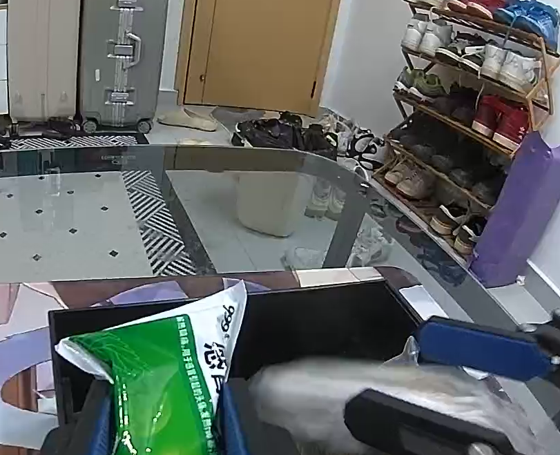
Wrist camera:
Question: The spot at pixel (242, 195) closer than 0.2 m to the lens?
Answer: no

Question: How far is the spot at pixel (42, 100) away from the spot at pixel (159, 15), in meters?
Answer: roughly 0.61 m

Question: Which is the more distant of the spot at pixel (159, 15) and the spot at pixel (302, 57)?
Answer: the spot at pixel (302, 57)

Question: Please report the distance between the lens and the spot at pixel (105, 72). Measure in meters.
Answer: roughly 1.57 m

